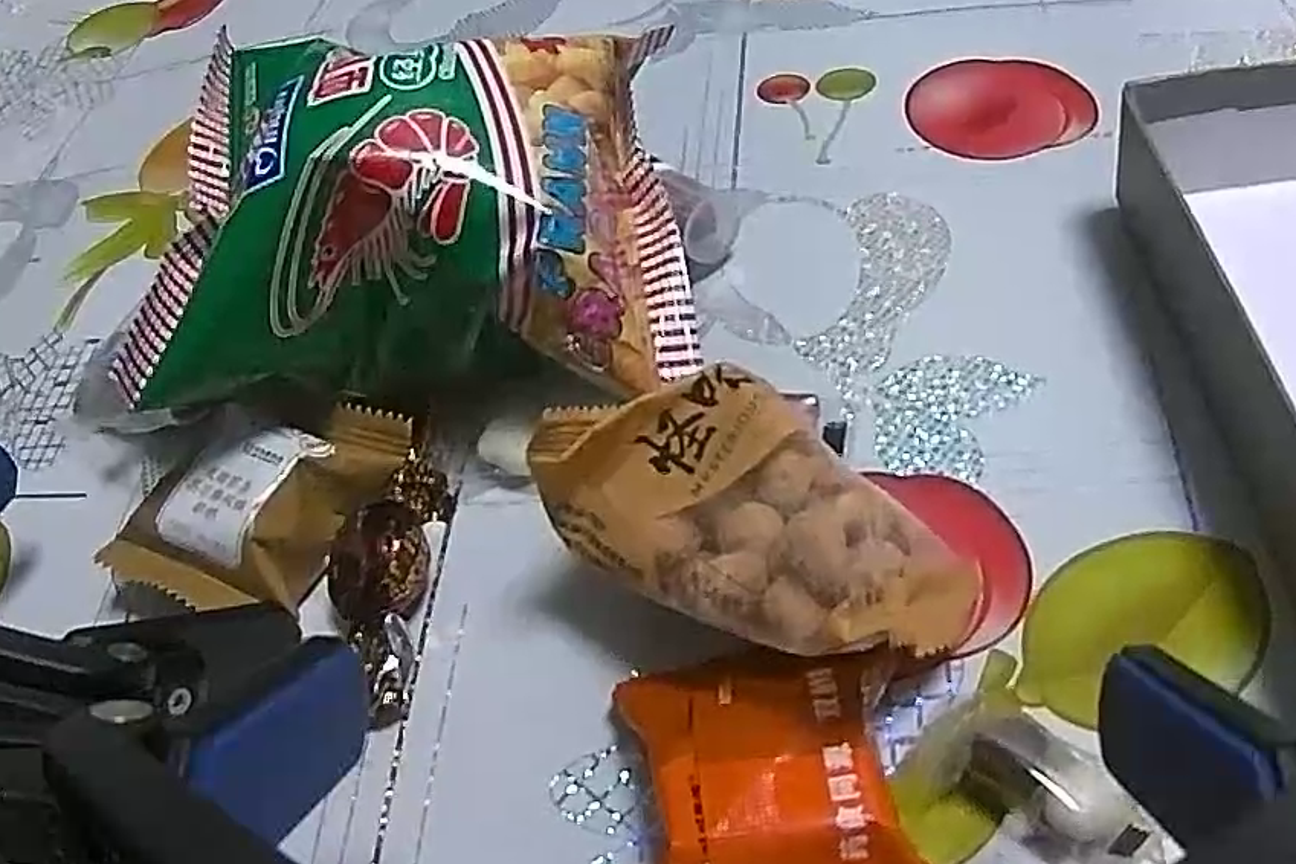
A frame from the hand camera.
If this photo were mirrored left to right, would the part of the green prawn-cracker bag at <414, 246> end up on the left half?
no
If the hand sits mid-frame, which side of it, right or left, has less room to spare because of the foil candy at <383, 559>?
left
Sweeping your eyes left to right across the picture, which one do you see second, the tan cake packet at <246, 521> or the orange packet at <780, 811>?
the orange packet
